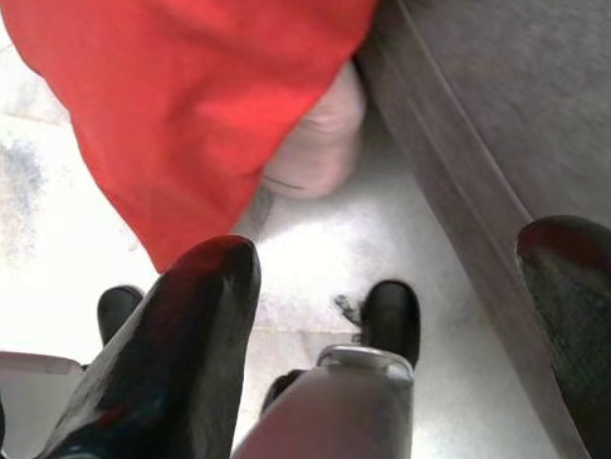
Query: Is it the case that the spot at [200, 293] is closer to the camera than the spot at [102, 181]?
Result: yes
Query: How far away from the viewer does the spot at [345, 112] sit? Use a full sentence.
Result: The camera's distance to the spot at [345, 112] comes out to 352 millimeters.
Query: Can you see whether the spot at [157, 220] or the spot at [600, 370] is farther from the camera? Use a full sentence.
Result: Of the spot at [157, 220] and the spot at [600, 370], the one with the larger depth is the spot at [157, 220].
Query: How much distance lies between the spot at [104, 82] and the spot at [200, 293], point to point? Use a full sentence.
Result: Measured in 3D, the distance from the spot at [104, 82] to the spot at [200, 293] is 264 millimeters.
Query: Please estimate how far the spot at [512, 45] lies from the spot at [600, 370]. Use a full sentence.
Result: In the real scene, the spot at [512, 45] and the spot at [600, 370] are separated by 195 millimeters, point to point.
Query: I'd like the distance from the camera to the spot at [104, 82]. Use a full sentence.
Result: The range from the camera to the spot at [104, 82] is 296 millimeters.
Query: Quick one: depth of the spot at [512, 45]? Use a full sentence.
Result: The spot at [512, 45] has a depth from the camera of 231 millimeters.
